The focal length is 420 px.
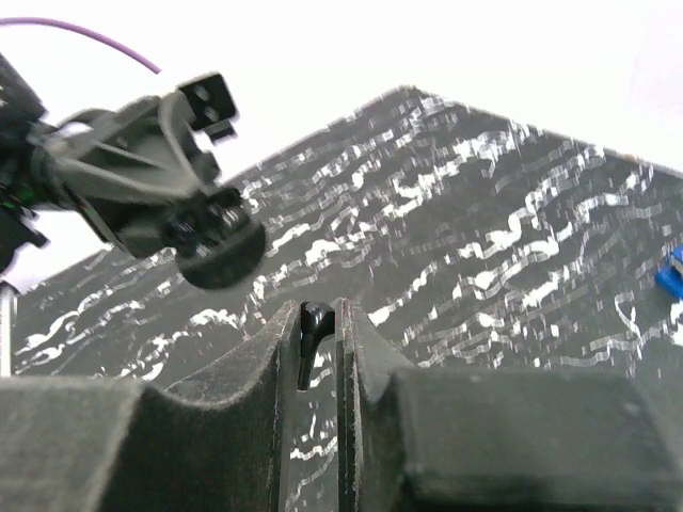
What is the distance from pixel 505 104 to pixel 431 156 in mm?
164

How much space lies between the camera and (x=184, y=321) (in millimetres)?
465

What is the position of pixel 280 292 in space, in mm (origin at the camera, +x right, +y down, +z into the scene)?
(-68, 36, 462)

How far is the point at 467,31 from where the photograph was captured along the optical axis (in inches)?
24.70

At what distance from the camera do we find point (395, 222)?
1.644 feet

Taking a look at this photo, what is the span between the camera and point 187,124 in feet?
0.954

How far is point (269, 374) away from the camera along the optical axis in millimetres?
80

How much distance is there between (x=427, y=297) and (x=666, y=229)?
0.239 meters

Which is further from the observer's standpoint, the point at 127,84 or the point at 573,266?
the point at 127,84

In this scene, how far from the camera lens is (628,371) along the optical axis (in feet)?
1.034

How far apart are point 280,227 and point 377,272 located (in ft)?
0.537

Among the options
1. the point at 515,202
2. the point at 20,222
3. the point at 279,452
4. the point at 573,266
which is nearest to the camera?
the point at 279,452

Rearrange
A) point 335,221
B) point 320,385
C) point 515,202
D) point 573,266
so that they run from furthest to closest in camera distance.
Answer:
1. point 335,221
2. point 515,202
3. point 573,266
4. point 320,385

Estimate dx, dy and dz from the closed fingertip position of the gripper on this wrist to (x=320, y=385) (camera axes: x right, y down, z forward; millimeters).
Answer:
(-11, 93, 219)

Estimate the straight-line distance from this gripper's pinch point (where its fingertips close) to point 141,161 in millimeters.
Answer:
157

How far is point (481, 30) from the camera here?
0.605 meters

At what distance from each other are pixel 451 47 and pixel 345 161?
0.861 feet

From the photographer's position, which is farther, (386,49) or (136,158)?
(386,49)

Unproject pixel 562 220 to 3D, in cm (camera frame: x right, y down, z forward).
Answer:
(23.3, -4.2, 44.1)

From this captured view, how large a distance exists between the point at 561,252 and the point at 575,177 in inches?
4.99

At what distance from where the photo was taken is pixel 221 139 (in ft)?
1.137

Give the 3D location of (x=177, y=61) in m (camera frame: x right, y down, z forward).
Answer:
(-0.230, -0.277, 0.581)

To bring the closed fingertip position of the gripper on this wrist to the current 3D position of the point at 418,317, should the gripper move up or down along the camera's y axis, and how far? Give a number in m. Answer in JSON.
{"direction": "down", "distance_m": 0.037}

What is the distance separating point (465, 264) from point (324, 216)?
19.6 cm

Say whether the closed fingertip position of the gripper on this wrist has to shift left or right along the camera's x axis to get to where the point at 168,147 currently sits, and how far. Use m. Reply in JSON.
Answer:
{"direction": "left", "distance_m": 0.098}

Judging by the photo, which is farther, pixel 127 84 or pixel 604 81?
pixel 127 84

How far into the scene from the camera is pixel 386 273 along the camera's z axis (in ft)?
1.462
